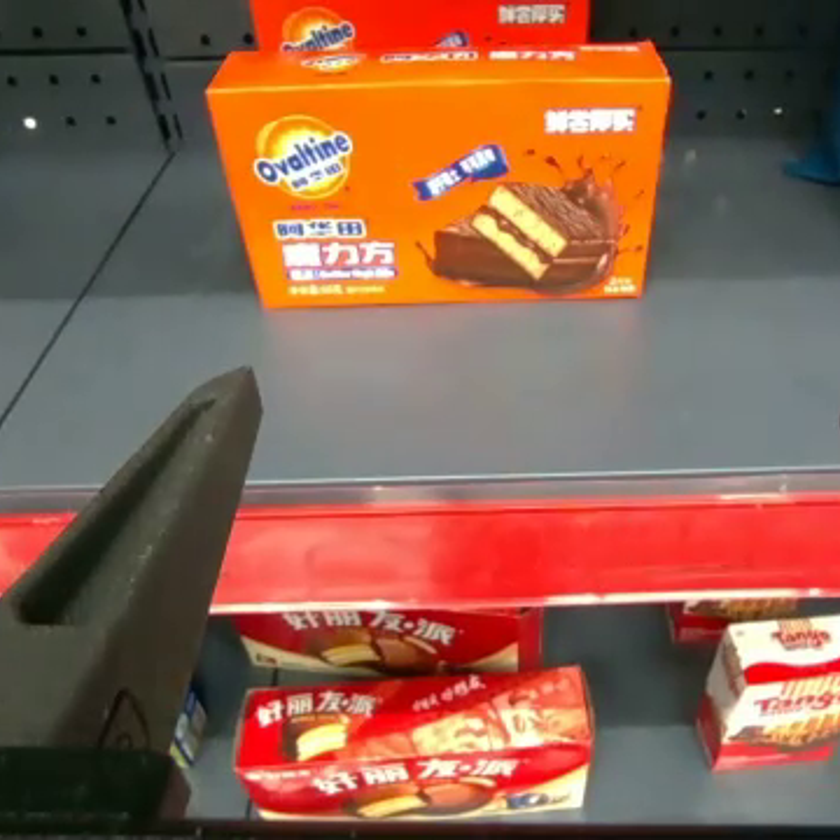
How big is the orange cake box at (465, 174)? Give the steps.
Physical span ≈ 17.0 cm
Endpoints: (229, 181), (658, 170)
Apparent span = √((658 - 229)² + (181 - 170)²) = 429 px
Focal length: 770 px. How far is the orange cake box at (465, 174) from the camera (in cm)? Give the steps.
Distance from the camera = focal length · physical span / apparent span = 770 · 17.0 / 429 = 30.5 cm
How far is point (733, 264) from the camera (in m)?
0.36
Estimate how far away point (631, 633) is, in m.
0.64
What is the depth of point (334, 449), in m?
0.27
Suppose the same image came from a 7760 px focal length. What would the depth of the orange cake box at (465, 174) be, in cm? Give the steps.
Distance from the camera = focal length · physical span / apparent span = 7760 · 17.0 / 429 = 307.5 cm
